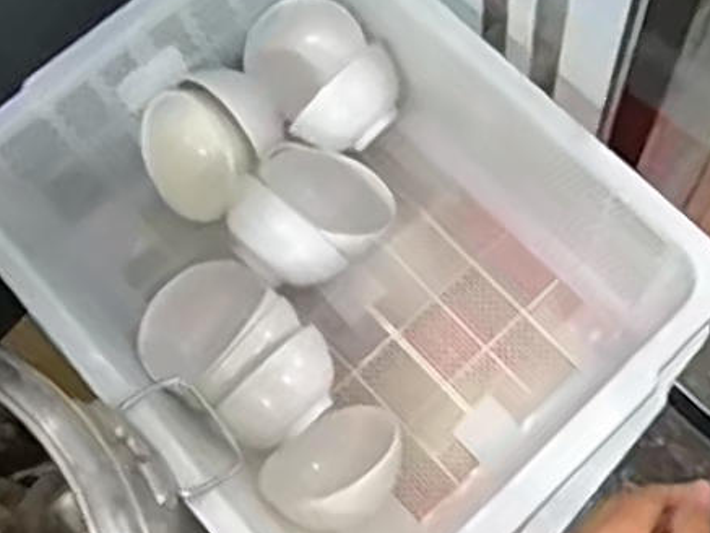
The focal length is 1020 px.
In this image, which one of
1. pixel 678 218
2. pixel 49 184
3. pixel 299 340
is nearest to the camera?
pixel 678 218

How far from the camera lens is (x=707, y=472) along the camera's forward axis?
1.483 meters

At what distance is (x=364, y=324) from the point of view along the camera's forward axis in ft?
3.106

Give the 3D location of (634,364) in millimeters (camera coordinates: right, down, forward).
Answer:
(211, 74, 750)

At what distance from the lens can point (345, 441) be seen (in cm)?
89.8

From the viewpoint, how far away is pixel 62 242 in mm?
965

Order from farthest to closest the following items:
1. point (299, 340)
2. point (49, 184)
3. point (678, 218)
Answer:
1. point (49, 184)
2. point (299, 340)
3. point (678, 218)

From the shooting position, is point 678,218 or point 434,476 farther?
point 434,476

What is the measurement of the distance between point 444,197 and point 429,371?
0.168 meters

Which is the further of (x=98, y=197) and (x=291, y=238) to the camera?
(x=98, y=197)

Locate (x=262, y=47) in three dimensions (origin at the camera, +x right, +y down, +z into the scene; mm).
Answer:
(-88, -213, 1000)

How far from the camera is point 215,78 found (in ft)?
3.117

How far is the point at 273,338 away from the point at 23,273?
20.9cm

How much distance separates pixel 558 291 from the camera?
93.7cm

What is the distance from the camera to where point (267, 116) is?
96.3cm

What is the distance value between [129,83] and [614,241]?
470mm

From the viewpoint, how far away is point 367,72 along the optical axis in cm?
95.5

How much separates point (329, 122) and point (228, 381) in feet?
0.834

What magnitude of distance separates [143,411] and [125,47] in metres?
0.348

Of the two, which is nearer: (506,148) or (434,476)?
(434,476)

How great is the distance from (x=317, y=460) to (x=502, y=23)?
41.6cm

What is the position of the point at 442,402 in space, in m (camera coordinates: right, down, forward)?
(0.081, 0.123, 0.920)

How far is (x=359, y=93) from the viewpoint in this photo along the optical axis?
95.1 centimetres
